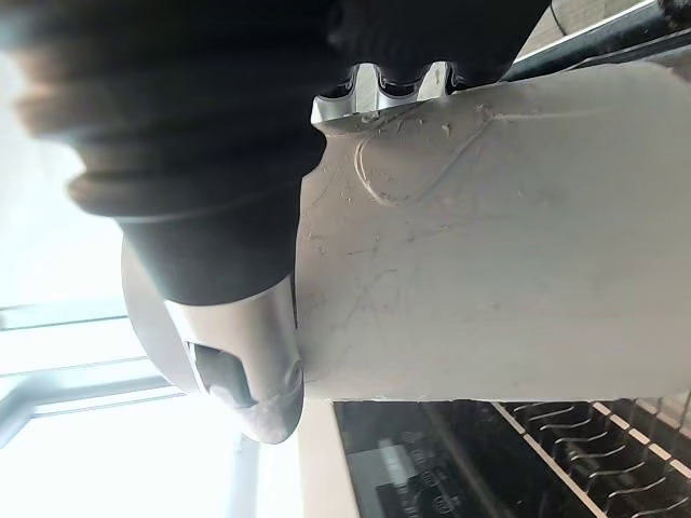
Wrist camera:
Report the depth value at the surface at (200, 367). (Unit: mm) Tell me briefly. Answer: 74 mm, roughly.
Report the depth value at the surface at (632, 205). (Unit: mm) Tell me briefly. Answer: 71 mm, roughly.
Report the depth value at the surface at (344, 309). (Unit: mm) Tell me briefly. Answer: 84 mm, roughly.
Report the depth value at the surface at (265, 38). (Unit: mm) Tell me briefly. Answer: 45 mm, roughly.
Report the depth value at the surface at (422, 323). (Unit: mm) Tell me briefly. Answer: 83 mm, roughly.
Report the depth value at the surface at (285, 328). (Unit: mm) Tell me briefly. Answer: 76 mm, roughly.
